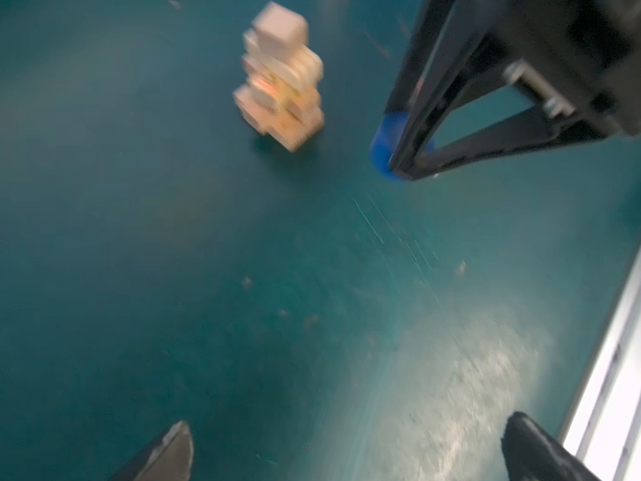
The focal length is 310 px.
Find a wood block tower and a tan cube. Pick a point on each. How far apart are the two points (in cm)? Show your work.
Wood block tower: pixel (279, 98), depth: about 26.0 cm
Tan cube: pixel (279, 27), depth: about 23.5 cm
Gap in the image plane: about 4.0 cm
Depth gap = 26.0 - 23.5 = 2.5 cm
Distance = sqrt(gap in the image plane^2 + depth gap^2) = sqrt(4.0^2 + 2.5^2) = 4.7 cm
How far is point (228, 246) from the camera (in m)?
0.268
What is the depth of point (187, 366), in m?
0.232
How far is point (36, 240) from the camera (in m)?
0.252
